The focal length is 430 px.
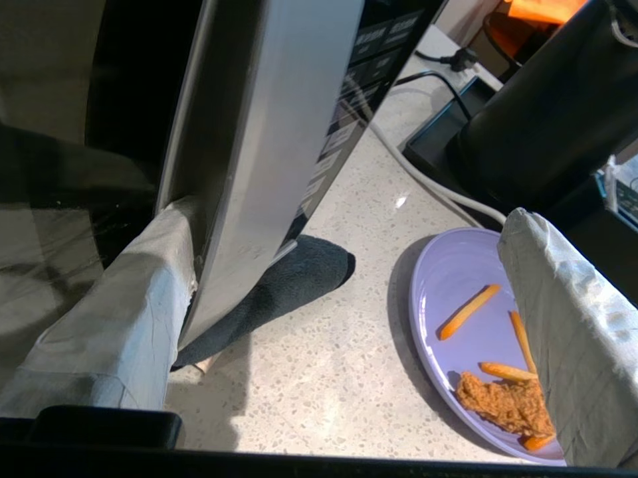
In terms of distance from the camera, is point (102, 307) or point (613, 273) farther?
point (613, 273)

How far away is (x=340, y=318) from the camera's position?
328 millimetres

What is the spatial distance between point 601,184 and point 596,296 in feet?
1.144

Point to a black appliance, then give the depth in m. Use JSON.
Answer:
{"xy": [551, 113], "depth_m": 0.365}

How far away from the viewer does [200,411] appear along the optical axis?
0.256 meters

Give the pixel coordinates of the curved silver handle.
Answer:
[259,165]

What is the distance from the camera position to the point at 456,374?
33.2cm

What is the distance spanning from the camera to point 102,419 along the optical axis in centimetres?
6.1

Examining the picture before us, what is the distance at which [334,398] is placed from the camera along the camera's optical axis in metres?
0.294

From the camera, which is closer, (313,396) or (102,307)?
(102,307)

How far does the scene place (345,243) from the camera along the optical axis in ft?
1.193

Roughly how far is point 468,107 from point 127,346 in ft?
1.662

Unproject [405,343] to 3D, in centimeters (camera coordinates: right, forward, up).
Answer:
(6.8, 33.8, -8.2)

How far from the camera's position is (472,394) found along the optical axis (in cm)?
31.1

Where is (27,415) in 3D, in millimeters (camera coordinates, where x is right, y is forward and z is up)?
(-43, 62, -26)

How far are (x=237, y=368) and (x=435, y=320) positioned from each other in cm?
16.6

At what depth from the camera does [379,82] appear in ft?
0.540

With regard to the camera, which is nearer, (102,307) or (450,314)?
(102,307)

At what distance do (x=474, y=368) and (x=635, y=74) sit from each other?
25.0 cm
